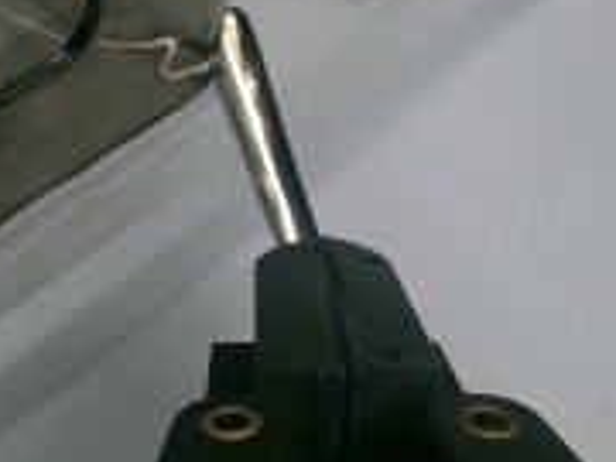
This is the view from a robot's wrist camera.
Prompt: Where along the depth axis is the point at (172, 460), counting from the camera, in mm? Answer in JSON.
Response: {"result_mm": 62}

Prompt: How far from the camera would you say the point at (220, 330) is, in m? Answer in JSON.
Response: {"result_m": 0.129}

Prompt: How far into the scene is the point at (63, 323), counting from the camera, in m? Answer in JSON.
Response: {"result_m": 0.124}

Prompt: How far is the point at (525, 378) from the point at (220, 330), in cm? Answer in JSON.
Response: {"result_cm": 5.6}

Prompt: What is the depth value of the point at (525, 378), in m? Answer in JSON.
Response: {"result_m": 0.136}

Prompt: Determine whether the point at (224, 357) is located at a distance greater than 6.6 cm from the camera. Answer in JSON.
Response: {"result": true}

